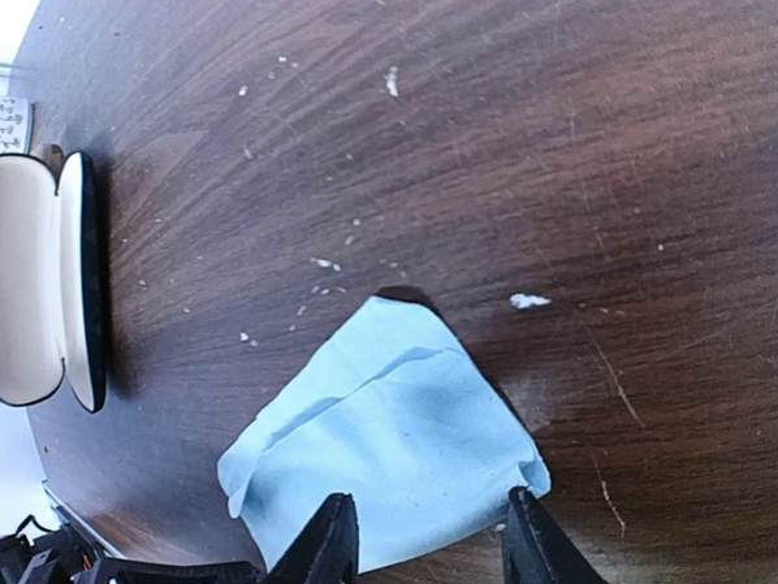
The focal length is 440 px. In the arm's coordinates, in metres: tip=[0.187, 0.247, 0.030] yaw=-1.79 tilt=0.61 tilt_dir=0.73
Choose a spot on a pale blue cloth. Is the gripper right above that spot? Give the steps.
Pale blue cloth: pixel (392, 422)
Going straight down, the gripper lands at: (466, 476)
Gap right in the image ≈ -0.023 m
Gap up in the image ≈ 0.012 m
Image right, in the arm's axes = (cos(yaw), sin(yaw)) = (cos(-1.79), sin(-1.79)) = (-0.217, -0.976)
Image up, in the arm's axes = (-sin(yaw), cos(yaw)) = (0.976, -0.217)
Move = gap right × image right + gap up × image up = -0.023 × (-0.217, -0.976) + 0.012 × (0.976, -0.217) = (0.017, 0.020) m
Target = tip + move = (0.187, 0.247) + (0.017, 0.020) = (0.204, 0.267) m
Distance to move = √(0.017² + 0.020²) = 0.026 m
Lined up (within 0.02 m)? 0.026 ≥ 0.02, so no
